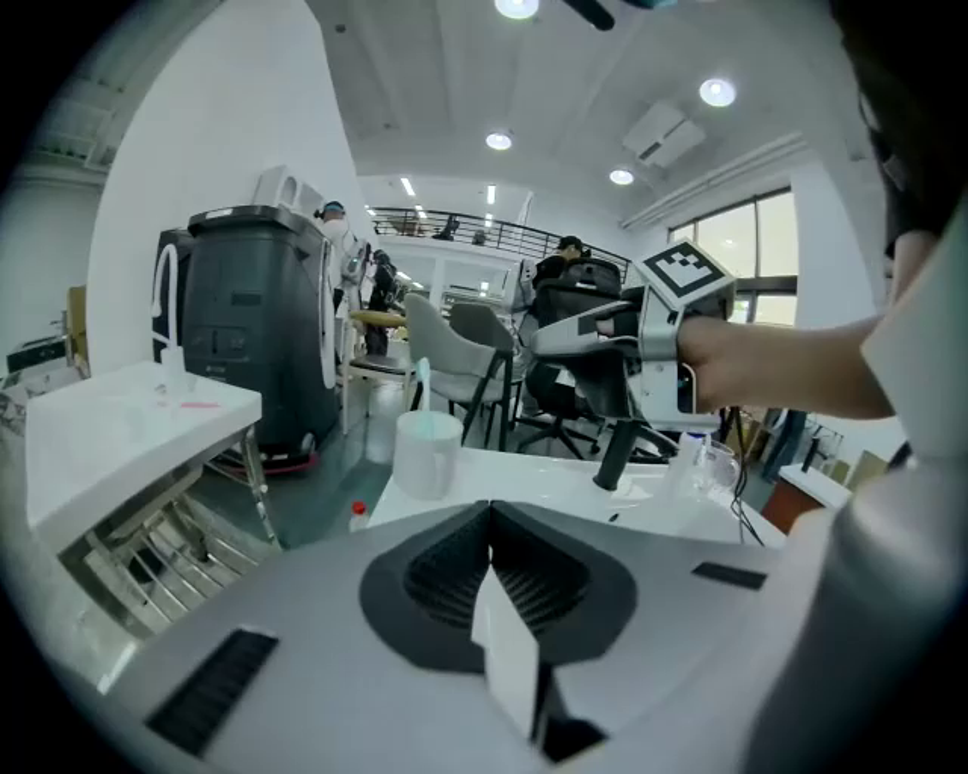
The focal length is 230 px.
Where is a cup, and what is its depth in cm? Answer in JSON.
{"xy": [427, 451], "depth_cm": 24.4}
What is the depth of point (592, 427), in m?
2.003
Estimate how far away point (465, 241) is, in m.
5.607
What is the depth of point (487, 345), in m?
1.156
